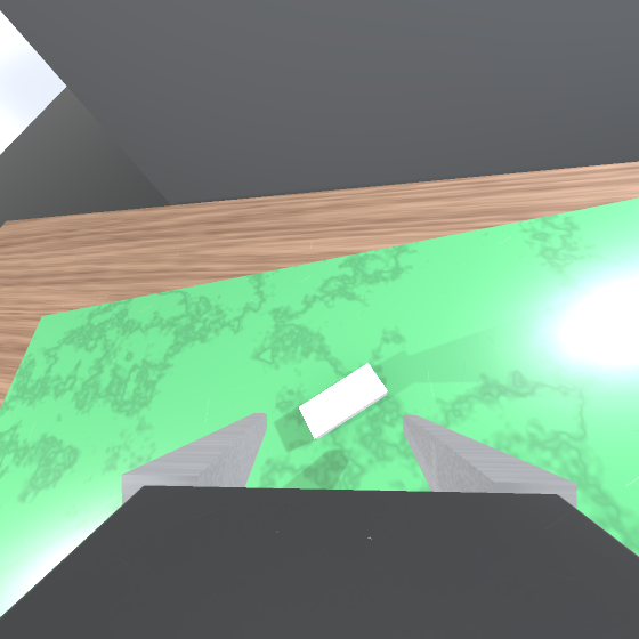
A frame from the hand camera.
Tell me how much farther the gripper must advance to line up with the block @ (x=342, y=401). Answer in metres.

0.025 metres

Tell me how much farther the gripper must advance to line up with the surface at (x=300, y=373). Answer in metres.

0.057 metres

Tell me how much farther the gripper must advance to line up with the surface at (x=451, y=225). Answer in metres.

0.092 metres

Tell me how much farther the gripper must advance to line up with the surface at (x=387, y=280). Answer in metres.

0.079 metres

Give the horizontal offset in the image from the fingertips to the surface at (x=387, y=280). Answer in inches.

right: 1.9 inches

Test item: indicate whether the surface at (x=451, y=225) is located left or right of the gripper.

right

